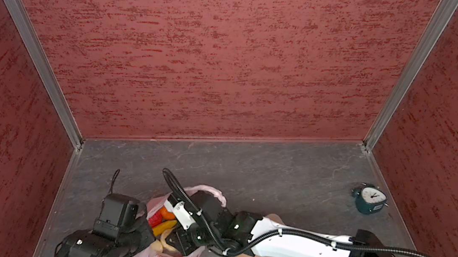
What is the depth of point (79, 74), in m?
1.040
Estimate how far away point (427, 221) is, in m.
0.951
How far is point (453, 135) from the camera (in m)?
0.855
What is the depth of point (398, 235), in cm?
102.6
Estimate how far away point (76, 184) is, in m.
1.111
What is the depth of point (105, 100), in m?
1.127
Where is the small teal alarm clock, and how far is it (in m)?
(370, 199), 1.019 m
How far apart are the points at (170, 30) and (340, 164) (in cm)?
78.0
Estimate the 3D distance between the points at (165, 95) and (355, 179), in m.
0.759
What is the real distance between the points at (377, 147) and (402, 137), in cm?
16.7
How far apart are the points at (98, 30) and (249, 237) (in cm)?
76.2
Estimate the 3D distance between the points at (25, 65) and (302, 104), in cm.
93.0
